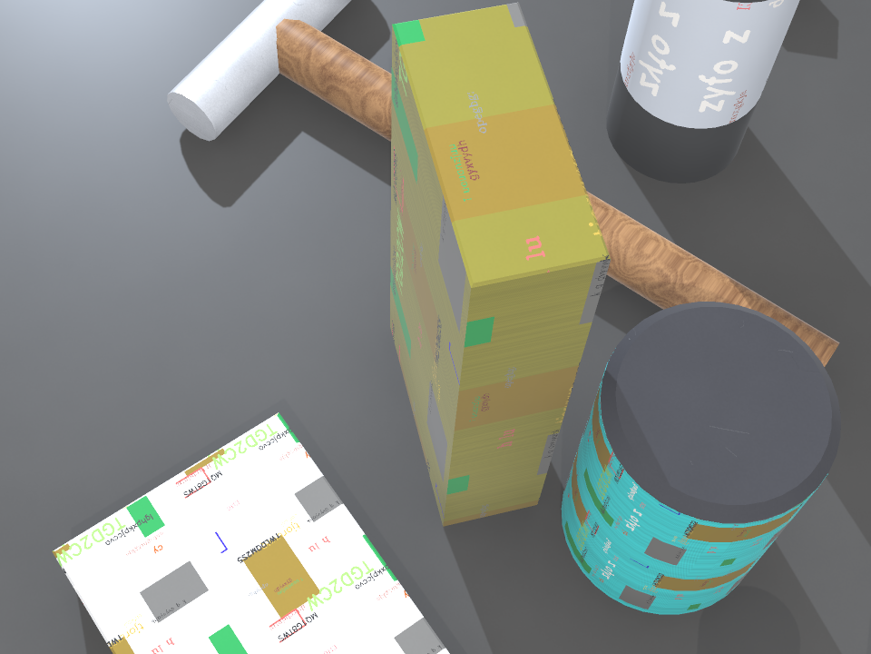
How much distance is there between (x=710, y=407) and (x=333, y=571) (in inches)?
5.49

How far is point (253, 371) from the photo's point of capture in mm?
522

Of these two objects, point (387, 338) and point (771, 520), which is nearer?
point (771, 520)

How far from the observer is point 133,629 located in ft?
1.428

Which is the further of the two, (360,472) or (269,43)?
(269,43)

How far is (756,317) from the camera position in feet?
1.362

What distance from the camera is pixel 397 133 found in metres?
0.402

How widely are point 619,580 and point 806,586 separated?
79mm

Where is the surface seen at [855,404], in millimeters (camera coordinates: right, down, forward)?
(167, 31, 524)

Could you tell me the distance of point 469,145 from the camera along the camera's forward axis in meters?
0.350

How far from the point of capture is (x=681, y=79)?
0.511m

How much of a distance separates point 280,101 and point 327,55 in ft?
0.110

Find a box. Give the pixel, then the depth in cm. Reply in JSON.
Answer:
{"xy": [485, 256], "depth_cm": 33.5}

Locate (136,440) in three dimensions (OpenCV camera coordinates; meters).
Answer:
(-0.115, 0.043, 0.507)

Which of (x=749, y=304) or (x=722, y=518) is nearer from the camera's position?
(x=722, y=518)

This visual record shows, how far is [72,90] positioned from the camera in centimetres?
58.2

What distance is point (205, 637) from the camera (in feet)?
1.427

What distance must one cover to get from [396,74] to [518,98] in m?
0.042
